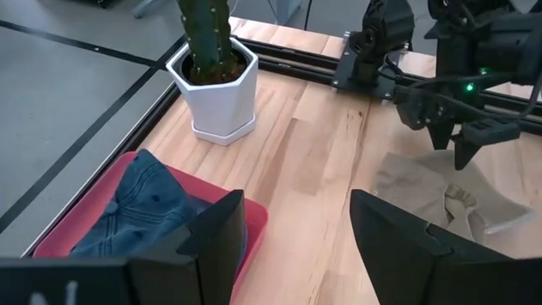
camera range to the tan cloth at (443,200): 432 mm
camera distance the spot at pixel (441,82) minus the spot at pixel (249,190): -79 mm
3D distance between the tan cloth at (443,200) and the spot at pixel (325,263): 214 mm
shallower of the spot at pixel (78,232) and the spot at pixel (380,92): the spot at pixel (78,232)
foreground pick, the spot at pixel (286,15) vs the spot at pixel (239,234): the spot at pixel (239,234)
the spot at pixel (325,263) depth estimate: 397 mm
